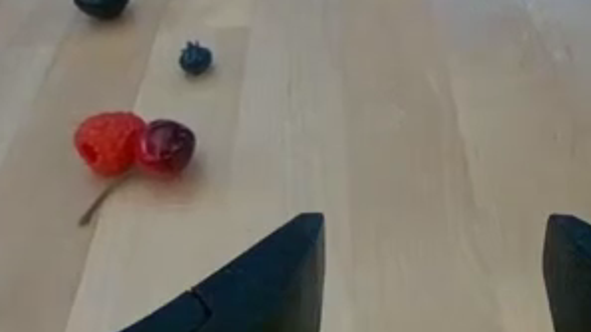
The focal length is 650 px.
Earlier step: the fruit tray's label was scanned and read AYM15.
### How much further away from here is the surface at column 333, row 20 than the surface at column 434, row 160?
Approx. 71 mm.

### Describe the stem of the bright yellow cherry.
The cherry is dark red, not yellow, and its stem is thin and brownish.

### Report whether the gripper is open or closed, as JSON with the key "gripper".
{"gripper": "open"}

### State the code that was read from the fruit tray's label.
AYM15

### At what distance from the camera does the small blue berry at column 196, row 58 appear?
Approx. 299 mm.

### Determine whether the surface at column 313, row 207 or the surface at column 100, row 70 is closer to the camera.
The surface at column 313, row 207.

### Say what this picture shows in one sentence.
A gripper's two dark fingers are held over a pale wooden surface with a red raspberry, a dark red cherry with a stem, a blueberry and a partly visible dark object at the top edge.

